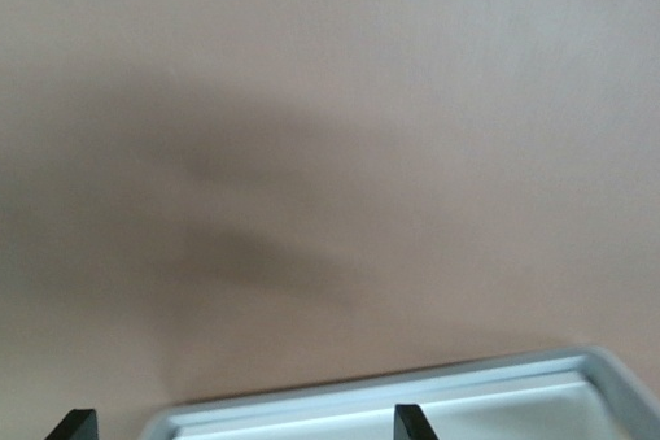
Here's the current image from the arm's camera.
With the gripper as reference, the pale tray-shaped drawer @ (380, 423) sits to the right.
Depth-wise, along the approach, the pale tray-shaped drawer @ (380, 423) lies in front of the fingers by 0.122 m.
